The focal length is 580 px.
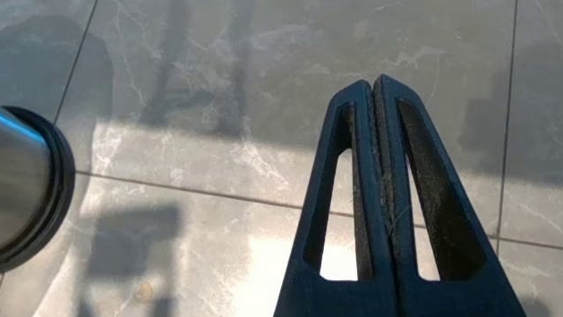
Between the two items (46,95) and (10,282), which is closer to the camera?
(10,282)

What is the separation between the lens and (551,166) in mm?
660

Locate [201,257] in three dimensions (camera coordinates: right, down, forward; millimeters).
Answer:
(-93, 119, 710)

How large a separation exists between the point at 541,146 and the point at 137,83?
0.53 metres

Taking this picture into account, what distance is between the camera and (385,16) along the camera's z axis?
2.482ft

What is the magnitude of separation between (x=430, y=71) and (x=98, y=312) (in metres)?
0.50

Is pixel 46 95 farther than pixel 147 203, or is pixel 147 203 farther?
pixel 46 95

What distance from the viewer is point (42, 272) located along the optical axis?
0.74 metres

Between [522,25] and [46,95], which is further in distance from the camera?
[46,95]

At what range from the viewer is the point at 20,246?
2.398ft

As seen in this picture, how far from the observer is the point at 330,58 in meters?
0.75

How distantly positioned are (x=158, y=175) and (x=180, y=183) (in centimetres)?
3.1

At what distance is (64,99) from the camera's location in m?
0.80

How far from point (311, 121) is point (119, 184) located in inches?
10.13

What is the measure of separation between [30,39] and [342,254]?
0.54m

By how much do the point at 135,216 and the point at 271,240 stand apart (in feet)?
0.58

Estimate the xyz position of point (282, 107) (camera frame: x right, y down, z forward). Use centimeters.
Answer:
(0.3, -6.4, 74.5)

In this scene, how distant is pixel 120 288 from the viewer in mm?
717

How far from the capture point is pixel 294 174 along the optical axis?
0.71m

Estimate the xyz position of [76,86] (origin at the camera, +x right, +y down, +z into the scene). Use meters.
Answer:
(-0.276, -0.098, 0.805)

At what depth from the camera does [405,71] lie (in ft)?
2.30
